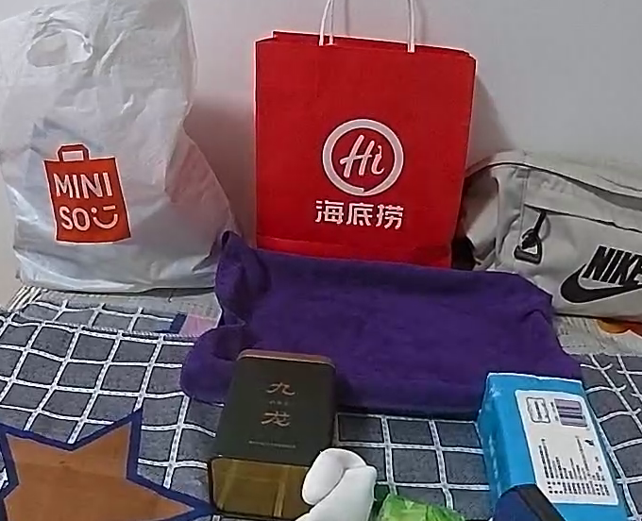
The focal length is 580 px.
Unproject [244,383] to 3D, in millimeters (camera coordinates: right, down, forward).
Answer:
(-56, 90, 416)

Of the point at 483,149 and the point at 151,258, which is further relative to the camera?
the point at 483,149

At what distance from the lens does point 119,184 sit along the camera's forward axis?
52.6 cm

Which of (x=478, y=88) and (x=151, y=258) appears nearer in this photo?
(x=151, y=258)

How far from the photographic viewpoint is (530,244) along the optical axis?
64.5cm

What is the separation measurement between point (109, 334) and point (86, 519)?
0.745 feet

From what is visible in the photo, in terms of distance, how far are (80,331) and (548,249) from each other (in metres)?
0.520

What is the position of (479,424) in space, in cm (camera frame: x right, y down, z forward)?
(13.8, 13.6, 47.0)

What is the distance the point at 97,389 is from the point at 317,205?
0.996 feet

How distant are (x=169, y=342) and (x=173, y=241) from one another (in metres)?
0.106

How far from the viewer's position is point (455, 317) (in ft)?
2.041

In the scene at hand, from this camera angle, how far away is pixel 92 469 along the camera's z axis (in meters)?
0.394

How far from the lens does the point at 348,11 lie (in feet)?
2.135

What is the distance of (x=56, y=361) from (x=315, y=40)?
0.417 meters

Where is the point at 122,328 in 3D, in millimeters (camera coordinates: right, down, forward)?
(-199, 67, 555)

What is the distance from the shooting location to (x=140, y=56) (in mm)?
488

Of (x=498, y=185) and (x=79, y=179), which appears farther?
(x=498, y=185)

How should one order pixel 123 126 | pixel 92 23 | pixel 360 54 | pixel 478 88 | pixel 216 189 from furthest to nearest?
pixel 478 88
pixel 216 189
pixel 360 54
pixel 123 126
pixel 92 23

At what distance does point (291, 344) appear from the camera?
557 millimetres

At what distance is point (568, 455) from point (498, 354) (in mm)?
193

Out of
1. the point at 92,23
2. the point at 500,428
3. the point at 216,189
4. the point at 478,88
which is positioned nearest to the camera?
the point at 500,428

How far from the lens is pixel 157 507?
0.374m

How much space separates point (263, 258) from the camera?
2.124ft
